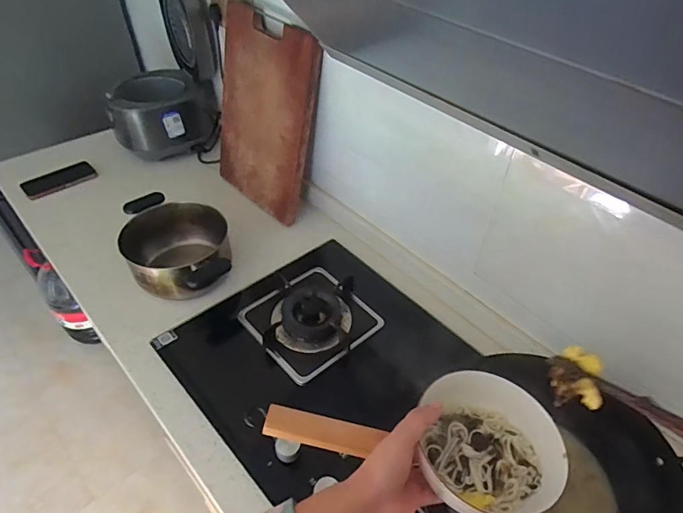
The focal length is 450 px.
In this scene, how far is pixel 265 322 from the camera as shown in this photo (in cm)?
86.9

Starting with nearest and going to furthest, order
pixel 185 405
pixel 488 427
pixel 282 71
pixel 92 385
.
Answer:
pixel 488 427 < pixel 185 405 < pixel 282 71 < pixel 92 385

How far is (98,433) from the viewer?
163.2cm

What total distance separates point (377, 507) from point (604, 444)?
399mm

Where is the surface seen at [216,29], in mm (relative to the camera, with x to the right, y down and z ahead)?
(-295, -536, 1116)

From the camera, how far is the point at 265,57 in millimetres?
967

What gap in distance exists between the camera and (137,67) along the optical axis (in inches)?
65.45

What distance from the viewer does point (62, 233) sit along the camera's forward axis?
3.677ft

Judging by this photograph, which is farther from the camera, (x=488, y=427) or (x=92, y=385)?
(x=92, y=385)

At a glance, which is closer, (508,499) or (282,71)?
(508,499)

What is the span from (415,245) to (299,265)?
0.260 m

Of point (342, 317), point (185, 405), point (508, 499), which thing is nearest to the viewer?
point (508, 499)

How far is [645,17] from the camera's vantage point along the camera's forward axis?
851 millimetres

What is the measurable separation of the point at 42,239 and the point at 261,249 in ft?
1.783

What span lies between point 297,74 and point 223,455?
28.57 inches

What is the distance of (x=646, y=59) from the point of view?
885 millimetres

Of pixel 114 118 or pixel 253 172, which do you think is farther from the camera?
pixel 114 118

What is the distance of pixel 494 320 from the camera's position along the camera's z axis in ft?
2.672

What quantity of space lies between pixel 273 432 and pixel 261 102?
73.7 centimetres

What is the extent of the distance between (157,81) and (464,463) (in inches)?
49.88

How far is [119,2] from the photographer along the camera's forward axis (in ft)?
4.883

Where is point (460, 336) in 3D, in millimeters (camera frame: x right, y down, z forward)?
(236, 160, 867)

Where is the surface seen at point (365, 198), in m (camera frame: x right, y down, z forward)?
(0.053, -0.126, 0.991)
